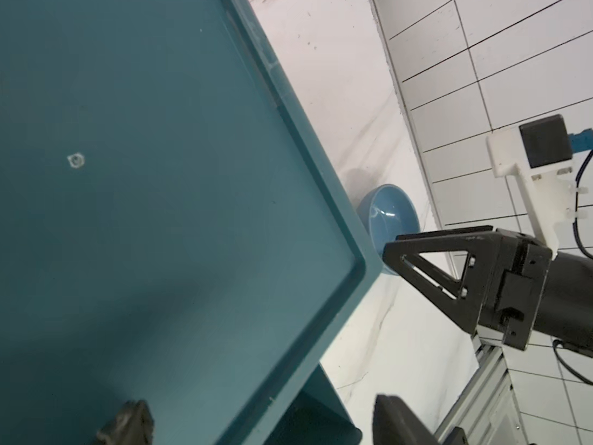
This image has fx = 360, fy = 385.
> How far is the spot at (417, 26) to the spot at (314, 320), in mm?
approx. 644 millimetres
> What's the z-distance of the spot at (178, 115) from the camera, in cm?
approx. 12.1 centimetres
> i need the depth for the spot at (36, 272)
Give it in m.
approx. 0.089 metres
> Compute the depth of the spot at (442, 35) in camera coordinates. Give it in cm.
approx. 62.9 centimetres
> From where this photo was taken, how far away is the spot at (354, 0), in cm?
approx. 60.3 centimetres
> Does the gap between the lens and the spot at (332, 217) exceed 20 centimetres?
no
